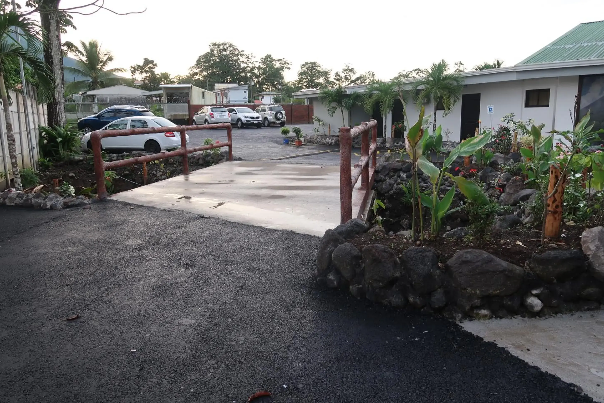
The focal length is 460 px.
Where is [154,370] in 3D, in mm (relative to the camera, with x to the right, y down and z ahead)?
(-787, 903, 2468)

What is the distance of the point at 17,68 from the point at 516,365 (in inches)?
490

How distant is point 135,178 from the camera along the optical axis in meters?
11.8

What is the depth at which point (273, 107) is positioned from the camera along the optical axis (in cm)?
3723

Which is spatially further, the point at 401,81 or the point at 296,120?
the point at 296,120

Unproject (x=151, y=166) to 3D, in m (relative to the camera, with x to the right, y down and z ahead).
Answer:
(-4.11, -0.95, 12.55)

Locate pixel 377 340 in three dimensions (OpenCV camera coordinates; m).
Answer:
(0.45, 0.84, 2.80)

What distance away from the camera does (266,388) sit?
2.32 metres

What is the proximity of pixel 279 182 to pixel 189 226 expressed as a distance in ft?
9.96

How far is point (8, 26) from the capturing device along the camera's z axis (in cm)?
726

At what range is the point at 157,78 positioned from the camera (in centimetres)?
7290

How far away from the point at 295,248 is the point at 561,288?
7.24 feet

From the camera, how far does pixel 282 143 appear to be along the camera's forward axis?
937 inches

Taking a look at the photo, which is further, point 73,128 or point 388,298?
point 73,128

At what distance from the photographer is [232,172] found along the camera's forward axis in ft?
30.6

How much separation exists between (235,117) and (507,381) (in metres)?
34.2

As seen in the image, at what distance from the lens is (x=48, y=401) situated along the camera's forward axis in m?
2.21

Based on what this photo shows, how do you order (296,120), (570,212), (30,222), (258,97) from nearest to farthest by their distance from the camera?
(570,212)
(30,222)
(296,120)
(258,97)

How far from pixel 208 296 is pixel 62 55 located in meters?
15.5

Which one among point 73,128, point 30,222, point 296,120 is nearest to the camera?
point 30,222

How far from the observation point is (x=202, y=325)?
116 inches

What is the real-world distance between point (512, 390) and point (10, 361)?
8.74ft

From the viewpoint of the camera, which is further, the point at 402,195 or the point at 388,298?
the point at 402,195
